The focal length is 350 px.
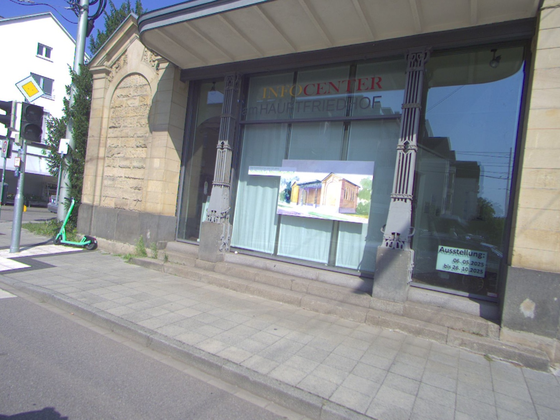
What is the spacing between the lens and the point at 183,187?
773 centimetres

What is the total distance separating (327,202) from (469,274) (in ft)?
7.88

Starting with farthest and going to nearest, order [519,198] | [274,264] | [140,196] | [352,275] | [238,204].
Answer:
1. [140,196]
2. [238,204]
3. [274,264]
4. [352,275]
5. [519,198]

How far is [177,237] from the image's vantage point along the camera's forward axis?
7.72 metres

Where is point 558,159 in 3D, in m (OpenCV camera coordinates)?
(3.29, -0.57, 4.26)

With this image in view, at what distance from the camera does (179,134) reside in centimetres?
756

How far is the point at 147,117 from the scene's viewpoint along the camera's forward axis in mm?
7772

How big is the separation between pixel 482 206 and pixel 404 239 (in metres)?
4.93

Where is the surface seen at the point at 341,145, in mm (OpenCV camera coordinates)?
(1098, -1123, 6313)

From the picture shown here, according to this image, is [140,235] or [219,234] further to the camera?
[140,235]

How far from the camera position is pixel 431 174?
728cm

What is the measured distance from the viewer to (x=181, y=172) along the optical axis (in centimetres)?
770

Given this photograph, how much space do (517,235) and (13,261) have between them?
336 inches

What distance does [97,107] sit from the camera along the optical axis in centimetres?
852

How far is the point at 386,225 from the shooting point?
5.82 meters

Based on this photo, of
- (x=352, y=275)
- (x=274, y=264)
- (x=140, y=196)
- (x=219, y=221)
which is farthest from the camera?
(x=140, y=196)

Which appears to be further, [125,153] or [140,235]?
[125,153]

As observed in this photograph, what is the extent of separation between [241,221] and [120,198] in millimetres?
3139

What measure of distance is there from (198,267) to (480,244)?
6.87m

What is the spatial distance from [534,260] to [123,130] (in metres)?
8.17

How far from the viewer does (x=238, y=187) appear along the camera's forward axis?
7.31 metres

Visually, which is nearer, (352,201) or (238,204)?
(352,201)

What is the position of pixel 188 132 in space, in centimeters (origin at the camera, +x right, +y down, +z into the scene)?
(-207, -168, 773)
